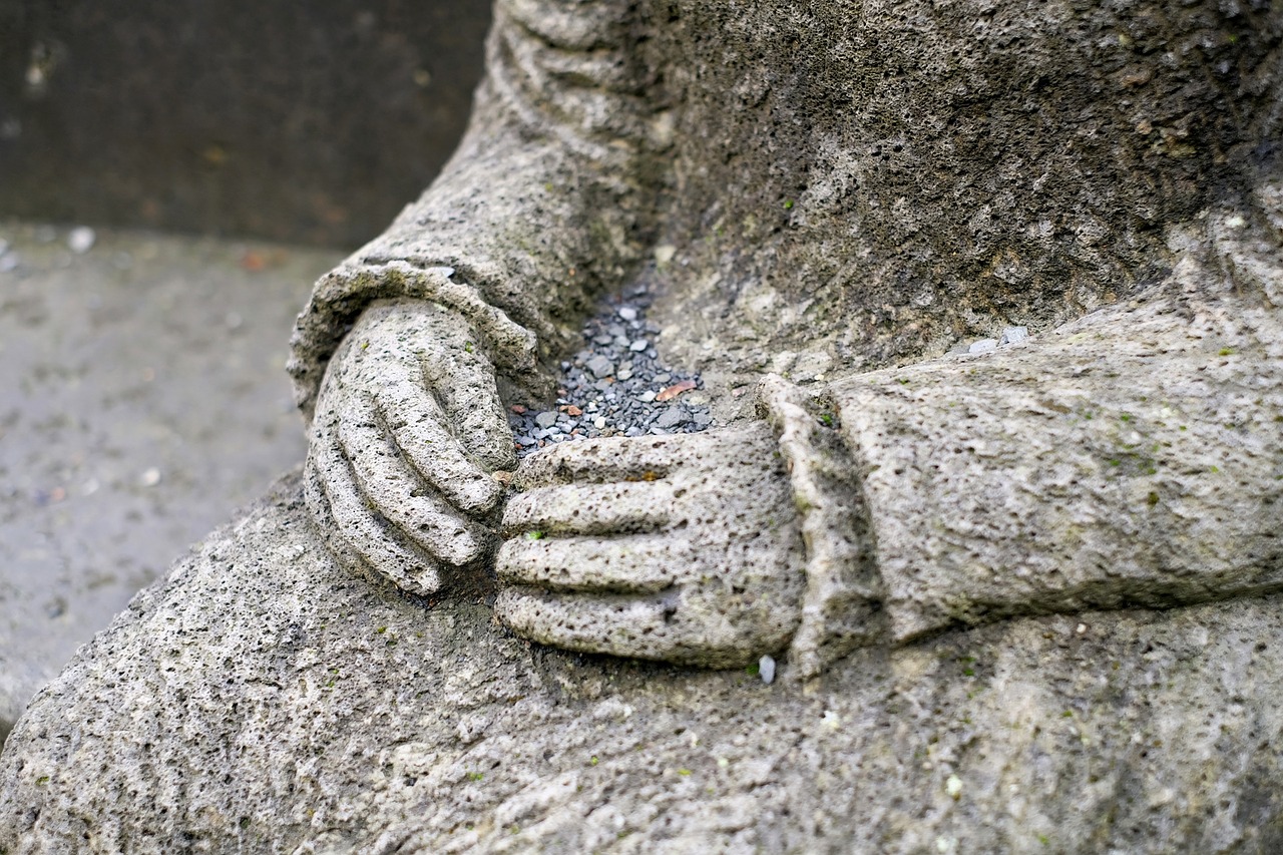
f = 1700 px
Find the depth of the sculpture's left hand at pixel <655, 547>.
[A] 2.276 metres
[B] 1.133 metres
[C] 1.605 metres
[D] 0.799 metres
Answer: [D]
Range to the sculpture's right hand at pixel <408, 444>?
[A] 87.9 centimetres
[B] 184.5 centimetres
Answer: [A]
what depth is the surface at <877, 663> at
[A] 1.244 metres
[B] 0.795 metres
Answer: [B]
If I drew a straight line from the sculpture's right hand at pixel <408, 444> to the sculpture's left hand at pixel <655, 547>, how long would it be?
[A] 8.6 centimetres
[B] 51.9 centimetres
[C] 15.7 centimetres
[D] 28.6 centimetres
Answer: [C]
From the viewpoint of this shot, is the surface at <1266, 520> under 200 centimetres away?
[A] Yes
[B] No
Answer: [A]
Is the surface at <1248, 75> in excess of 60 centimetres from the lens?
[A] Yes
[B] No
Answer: [A]
